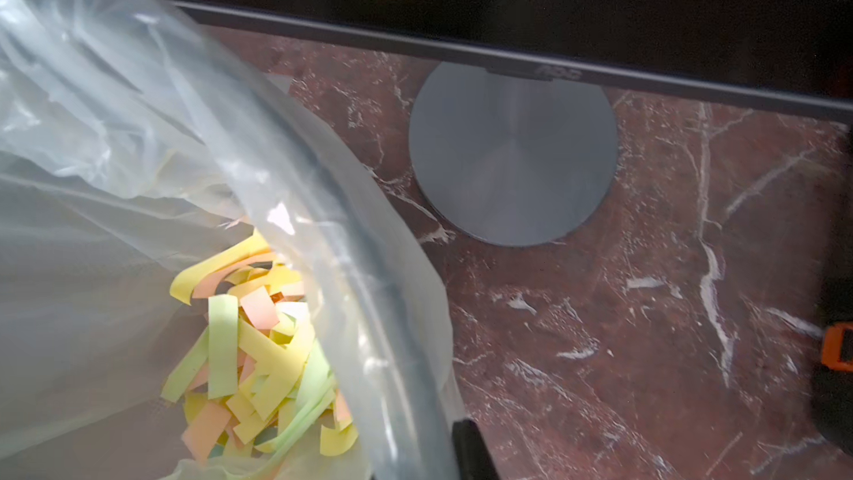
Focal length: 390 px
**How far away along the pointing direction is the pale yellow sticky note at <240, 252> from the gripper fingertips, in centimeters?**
14.0 cm.

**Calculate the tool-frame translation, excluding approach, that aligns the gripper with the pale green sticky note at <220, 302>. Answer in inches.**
Left 5.1 in, then down 2.3 in.

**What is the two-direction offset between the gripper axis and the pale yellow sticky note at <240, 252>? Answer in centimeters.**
Left 11.9 cm, then down 3.7 cm.

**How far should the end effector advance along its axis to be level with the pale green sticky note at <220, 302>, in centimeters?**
12.3 cm.

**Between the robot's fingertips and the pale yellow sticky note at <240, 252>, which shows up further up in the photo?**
The pale yellow sticky note at <240, 252>.

